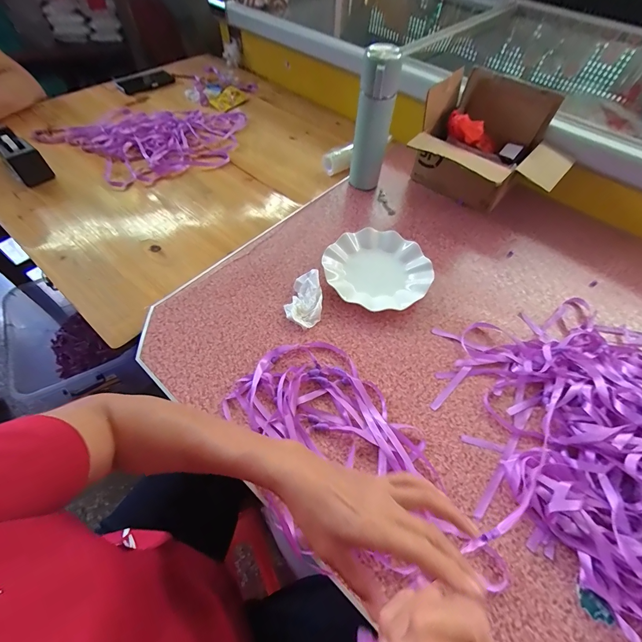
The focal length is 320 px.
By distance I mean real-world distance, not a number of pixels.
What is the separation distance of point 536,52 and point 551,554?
1979 millimetres

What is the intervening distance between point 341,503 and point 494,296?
1.487ft

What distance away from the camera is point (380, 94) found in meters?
0.536

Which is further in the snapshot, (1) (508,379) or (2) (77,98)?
(2) (77,98)

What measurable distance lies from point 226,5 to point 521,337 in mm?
1074

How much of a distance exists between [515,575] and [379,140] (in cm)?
68.2

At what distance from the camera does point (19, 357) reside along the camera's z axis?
1.220 meters

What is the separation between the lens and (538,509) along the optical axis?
373 millimetres

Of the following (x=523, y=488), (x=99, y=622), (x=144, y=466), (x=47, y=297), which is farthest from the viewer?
(x=47, y=297)

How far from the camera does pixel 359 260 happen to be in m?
0.584

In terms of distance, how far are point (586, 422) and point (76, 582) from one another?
0.540 meters

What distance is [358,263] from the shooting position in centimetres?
57.9

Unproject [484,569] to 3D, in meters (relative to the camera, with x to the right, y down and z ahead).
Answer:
(0.178, 0.271, 0.352)

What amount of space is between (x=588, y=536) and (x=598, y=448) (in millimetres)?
101

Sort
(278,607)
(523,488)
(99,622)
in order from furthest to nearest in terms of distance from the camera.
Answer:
(278,607) → (523,488) → (99,622)

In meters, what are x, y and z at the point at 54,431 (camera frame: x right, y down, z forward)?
(-0.228, 0.095, 0.277)

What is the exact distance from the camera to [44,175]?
0.749 meters

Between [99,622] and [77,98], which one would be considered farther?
[77,98]

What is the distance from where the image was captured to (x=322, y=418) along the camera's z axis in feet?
1.426

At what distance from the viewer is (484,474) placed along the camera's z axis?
405 mm

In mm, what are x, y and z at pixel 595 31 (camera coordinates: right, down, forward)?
(1116, -1179, 1313)

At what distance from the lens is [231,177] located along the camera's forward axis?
0.769 metres

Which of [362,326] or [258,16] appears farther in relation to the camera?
[258,16]
